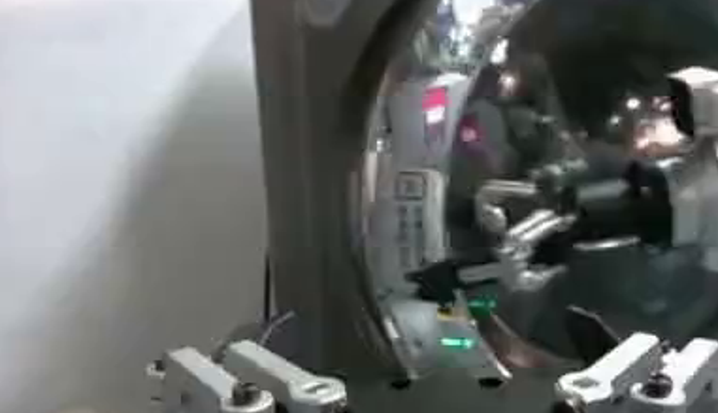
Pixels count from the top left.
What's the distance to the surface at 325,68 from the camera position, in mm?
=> Somewhere near 574 mm.
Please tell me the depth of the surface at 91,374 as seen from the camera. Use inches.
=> It's about 48.5 in away.
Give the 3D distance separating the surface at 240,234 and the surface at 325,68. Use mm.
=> It comes to 740 mm.
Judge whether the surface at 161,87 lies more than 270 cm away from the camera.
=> no
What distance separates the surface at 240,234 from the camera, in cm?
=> Around 126.3 cm.
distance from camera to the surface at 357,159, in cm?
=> 56.7 cm, roughly.
